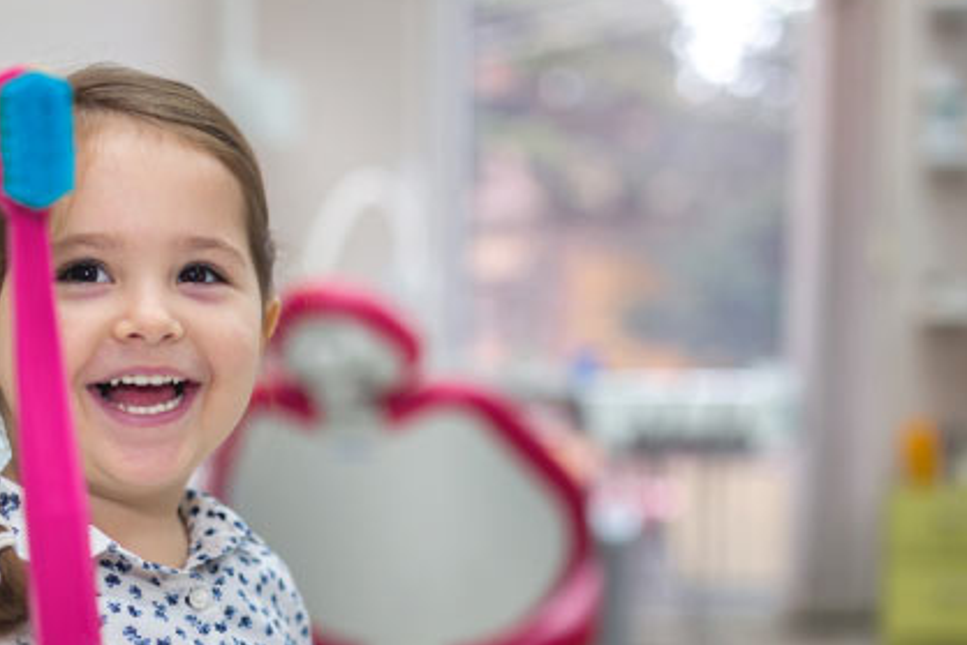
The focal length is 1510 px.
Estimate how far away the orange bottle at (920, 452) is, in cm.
366.2
